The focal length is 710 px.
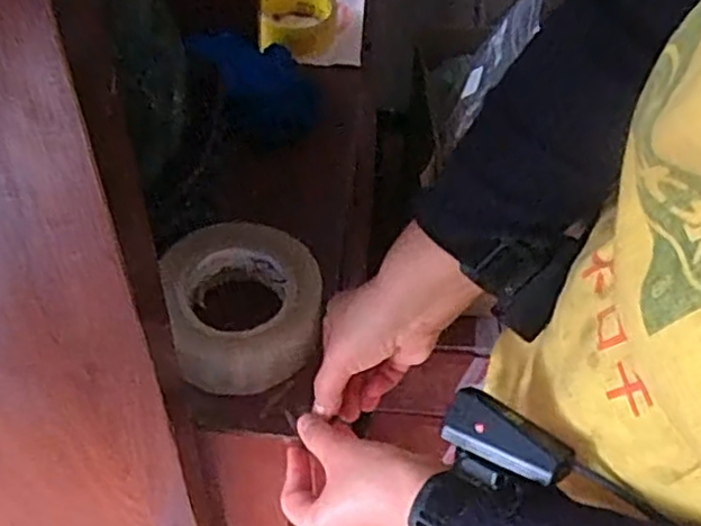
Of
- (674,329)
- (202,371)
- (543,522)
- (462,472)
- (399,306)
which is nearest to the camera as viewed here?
(674,329)

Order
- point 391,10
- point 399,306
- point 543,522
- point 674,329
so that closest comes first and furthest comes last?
point 674,329 → point 543,522 → point 399,306 → point 391,10

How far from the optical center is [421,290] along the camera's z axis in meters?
0.434

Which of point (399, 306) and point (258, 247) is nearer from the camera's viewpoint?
point (399, 306)

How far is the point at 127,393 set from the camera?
29.92 inches

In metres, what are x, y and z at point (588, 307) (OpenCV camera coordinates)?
(0.131, 0.024, 0.392)

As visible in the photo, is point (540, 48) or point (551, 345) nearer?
point (540, 48)

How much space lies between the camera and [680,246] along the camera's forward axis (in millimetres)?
286

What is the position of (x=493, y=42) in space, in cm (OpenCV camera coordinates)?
(16.0, -24.7, 79.7)

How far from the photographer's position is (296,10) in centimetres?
79.1

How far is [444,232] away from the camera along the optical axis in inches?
16.53

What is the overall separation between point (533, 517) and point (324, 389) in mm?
174

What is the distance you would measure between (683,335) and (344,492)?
0.240 metres

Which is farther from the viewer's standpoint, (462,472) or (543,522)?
(462,472)

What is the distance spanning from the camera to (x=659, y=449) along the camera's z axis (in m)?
0.351

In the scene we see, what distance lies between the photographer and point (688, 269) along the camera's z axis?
27.6cm

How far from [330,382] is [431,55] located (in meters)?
0.619

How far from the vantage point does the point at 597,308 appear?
1.266 feet

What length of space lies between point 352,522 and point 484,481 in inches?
3.73

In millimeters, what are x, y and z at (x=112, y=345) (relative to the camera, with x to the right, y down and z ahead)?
(-241, 84, 723)

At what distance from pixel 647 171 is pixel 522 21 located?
561mm

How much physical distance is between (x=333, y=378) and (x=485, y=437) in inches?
4.95

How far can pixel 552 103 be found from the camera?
381 mm
